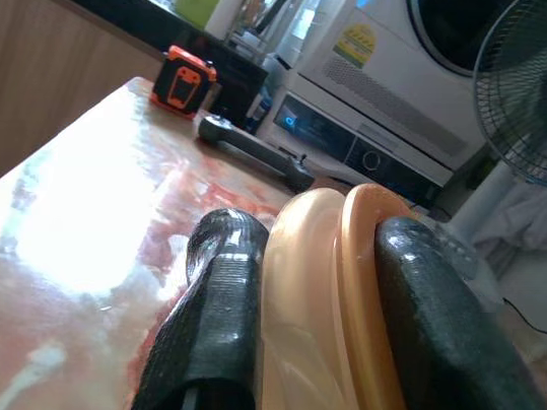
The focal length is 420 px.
Operator: Please compute the straight-line distance between the surface at (386, 42) and the surface at (147, 203).
Robot: Straight line: 750 mm.
Operator: Please compare the surface at (147, 203) and the surface at (458, 163) and say which is nearer to the camera.
Robot: The surface at (147, 203) is closer.
Operator: Find the depth of the surface at (426, 154).
Robot: Close to 1039 mm.
Operator: The surface at (386, 42) or the surface at (264, 257), farther from camera?
Robot: The surface at (386, 42) is more distant.
Operator: distance camera the surface at (74, 335)
Robot: 220 mm, roughly.
